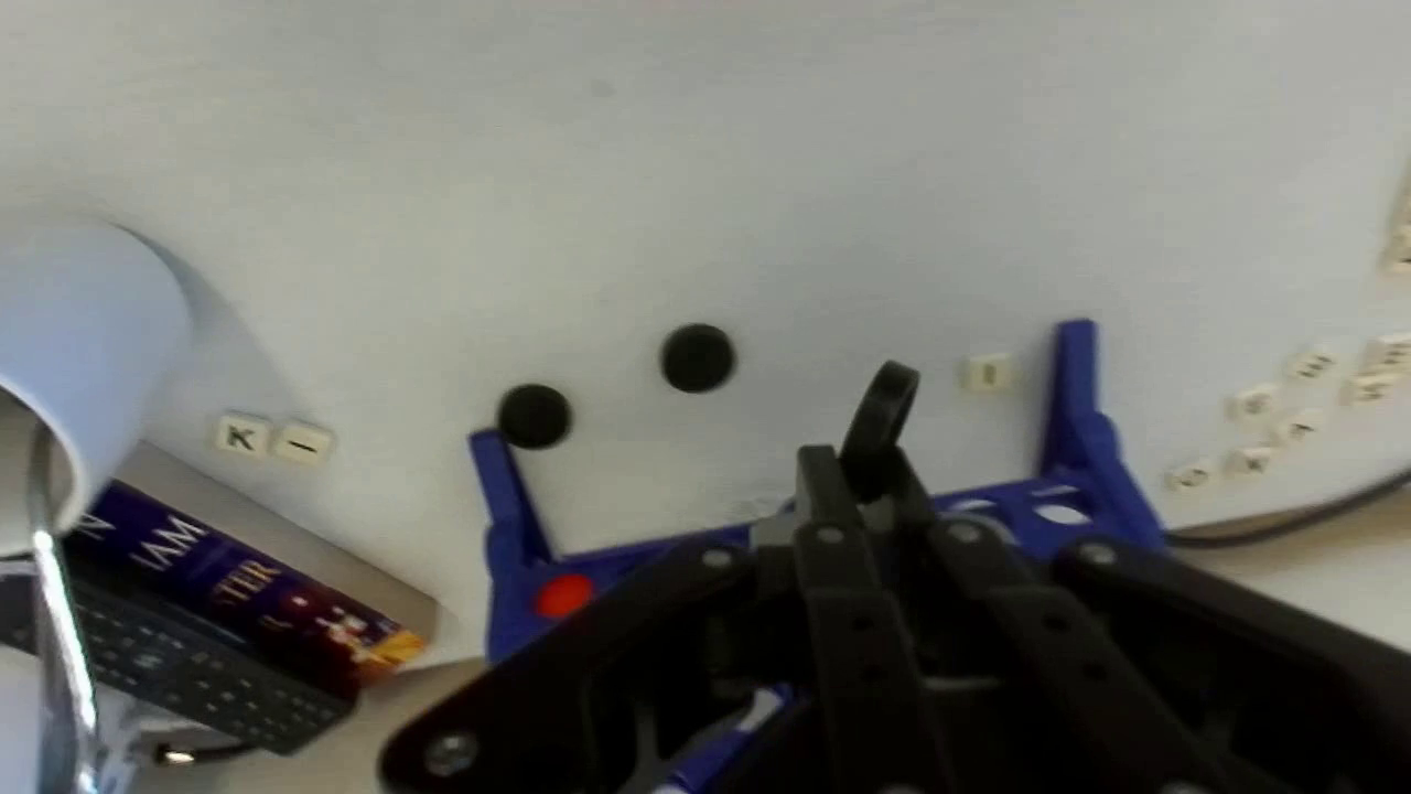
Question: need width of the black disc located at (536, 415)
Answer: 3.1 cm.

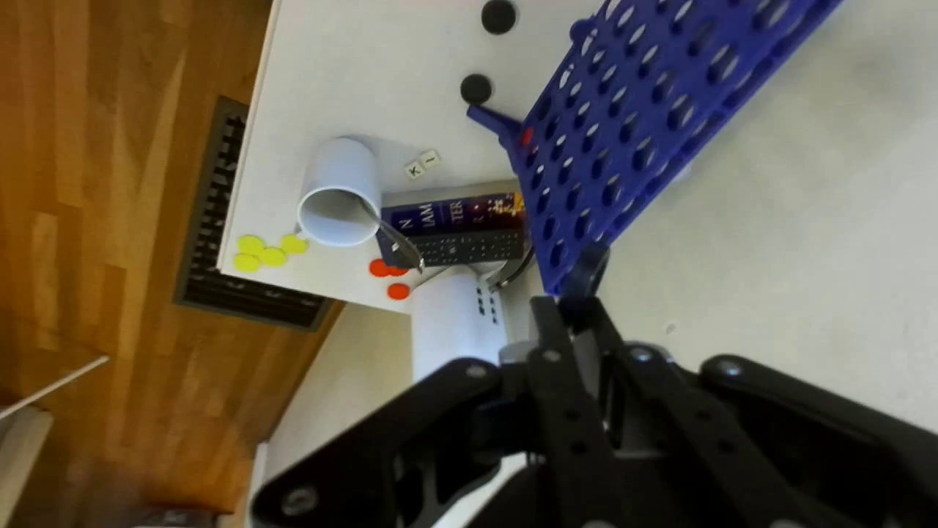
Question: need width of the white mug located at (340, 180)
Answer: 7.5 cm.

